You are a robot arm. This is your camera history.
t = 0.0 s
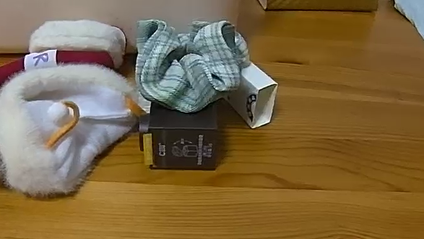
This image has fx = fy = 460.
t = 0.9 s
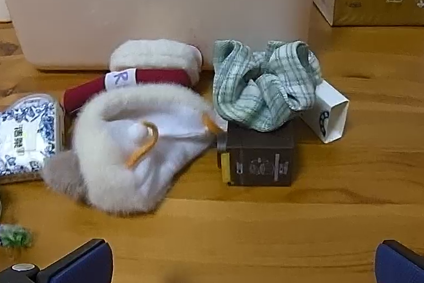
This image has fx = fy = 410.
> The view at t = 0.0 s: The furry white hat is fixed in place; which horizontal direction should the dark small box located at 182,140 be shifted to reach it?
left
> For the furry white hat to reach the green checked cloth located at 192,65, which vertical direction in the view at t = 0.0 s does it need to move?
up
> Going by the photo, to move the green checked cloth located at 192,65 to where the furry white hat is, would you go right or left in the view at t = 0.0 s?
left
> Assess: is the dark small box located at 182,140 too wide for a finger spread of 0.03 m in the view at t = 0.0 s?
yep
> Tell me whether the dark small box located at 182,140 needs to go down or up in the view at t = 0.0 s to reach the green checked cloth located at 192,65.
up
